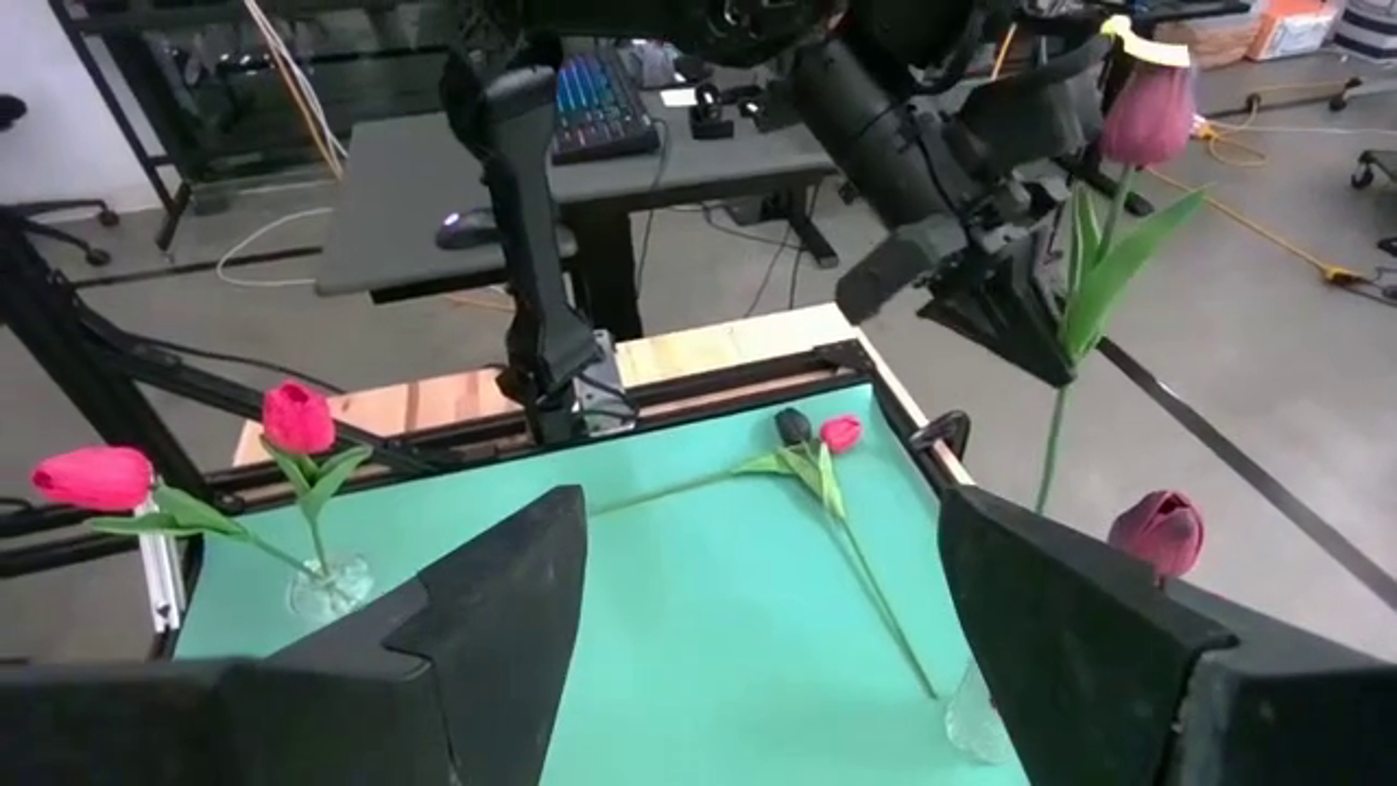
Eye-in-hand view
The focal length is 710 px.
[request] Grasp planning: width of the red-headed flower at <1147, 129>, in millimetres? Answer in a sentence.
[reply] To fit around the red-headed flower at <1147, 129>, the fingers should spread 37 mm.
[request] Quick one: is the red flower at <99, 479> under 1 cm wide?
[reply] No
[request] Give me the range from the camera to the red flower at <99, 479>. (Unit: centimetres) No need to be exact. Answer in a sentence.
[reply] Along the camera's viewing axis, the red flower at <99, 479> is 35 cm out.
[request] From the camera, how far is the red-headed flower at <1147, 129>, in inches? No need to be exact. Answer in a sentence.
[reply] The distance between the lens and the red-headed flower at <1147, 129> is 12 in.
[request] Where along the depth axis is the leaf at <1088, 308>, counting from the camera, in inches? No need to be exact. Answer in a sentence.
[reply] The distance from the camera to the leaf at <1088, 308> is 13 in.
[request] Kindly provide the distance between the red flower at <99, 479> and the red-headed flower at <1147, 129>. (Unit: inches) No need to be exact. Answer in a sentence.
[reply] From the red flower at <99, 479> to the red-headed flower at <1147, 129> it is 21 in.
